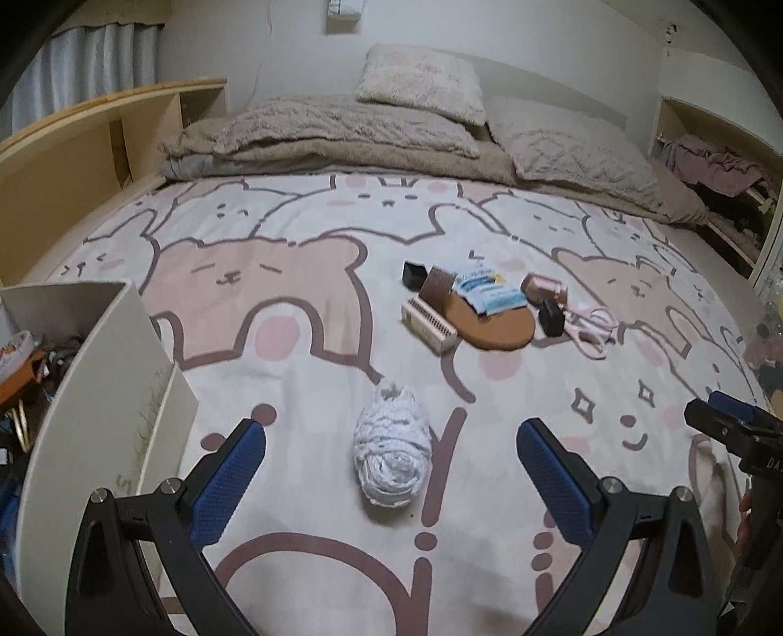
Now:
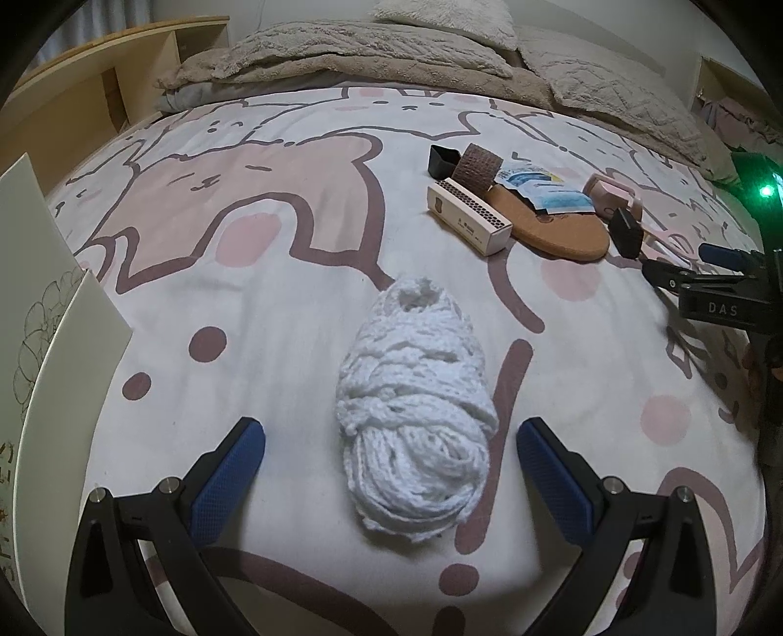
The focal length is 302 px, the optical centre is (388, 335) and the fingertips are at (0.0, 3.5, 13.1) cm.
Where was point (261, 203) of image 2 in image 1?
[280, 307]
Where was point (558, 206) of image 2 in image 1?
[497, 306]
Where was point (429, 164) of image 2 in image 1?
[403, 276]
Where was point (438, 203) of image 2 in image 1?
[408, 317]
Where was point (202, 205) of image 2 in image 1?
[232, 302]
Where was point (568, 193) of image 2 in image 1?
[506, 294]
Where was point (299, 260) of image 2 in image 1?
[318, 358]
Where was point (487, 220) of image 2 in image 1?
[439, 332]
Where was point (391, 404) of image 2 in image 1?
[379, 444]
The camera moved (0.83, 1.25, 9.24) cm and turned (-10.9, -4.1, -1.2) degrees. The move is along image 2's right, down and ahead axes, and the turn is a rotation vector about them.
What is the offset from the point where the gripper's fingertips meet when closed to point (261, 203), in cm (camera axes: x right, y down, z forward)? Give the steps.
Same point in image 1: (280, 307)
Lens distortion: too large to triangulate
Depth by eye ≈ 19.6 cm
Right of the camera ≈ -9.5 cm
Down from the camera ≈ -9.9 cm
Offset = (right, down, depth) - fingertips = (-9.5, -9.9, 19.6) - (0.0, 3.5, 13.1) = (-9.5, -13.4, 6.5) cm
Between the fingers? no
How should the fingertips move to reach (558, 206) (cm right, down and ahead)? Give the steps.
Same point in image 1: (497, 306)
Lens distortion: too large to triangulate
Depth by eye ≈ 17.5 cm
Right of the camera ≈ 12.1 cm
Down from the camera ≈ -9.2 cm
Offset = (right, down, depth) - fingertips = (12.1, -9.2, 17.5) - (0.0, 3.5, 13.1) = (12.1, -12.7, 4.4) cm
Between the fingers? no
